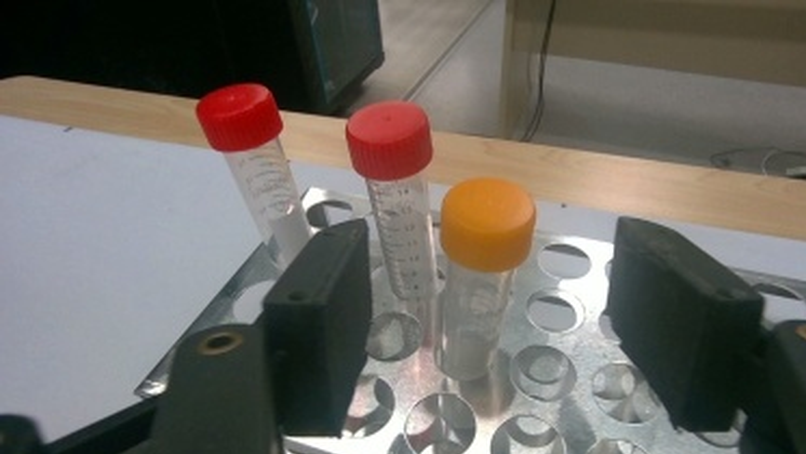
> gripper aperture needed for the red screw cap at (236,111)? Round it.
roughly 2 cm
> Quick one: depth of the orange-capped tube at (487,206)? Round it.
roughly 10 cm
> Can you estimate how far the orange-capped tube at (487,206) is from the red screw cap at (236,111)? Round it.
roughly 7 cm
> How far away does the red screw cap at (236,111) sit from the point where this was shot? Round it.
roughly 12 cm
